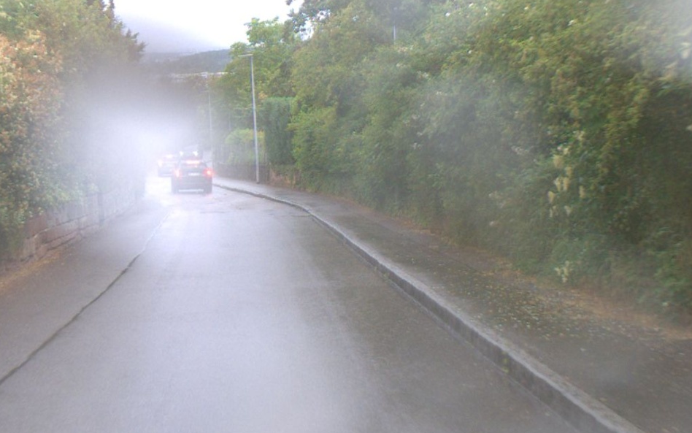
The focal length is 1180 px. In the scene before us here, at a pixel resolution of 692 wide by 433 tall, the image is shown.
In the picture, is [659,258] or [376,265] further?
[376,265]

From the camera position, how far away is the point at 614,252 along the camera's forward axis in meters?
11.4

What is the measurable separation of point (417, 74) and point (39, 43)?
693cm

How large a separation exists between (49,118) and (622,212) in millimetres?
7778

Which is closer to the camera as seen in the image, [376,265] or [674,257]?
[674,257]

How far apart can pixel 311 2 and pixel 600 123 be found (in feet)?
93.2

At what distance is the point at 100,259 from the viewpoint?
19717 mm

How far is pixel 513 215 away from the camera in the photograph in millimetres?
14722

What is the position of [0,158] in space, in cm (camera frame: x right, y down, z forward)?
(-399, -64, 1340)

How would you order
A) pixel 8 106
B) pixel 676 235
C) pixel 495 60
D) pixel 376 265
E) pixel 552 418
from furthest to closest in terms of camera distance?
1. pixel 376 265
2. pixel 8 106
3. pixel 495 60
4. pixel 676 235
5. pixel 552 418

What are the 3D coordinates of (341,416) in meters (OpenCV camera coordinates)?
(-0.03, 1.21, 7.55)

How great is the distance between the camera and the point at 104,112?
26.1m

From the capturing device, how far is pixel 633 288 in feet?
35.6

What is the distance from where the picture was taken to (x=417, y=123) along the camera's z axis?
19.6 m

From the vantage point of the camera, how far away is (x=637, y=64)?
9604 millimetres

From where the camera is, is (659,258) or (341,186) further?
(341,186)

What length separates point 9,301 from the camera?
1414 centimetres

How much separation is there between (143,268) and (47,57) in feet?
12.3

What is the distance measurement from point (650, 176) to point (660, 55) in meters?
2.42

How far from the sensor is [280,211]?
3873cm

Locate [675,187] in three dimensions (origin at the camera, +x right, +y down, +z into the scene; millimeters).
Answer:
(2773, -241, 10111)

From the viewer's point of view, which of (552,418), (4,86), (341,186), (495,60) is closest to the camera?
(552,418)

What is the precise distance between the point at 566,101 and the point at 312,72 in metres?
26.4
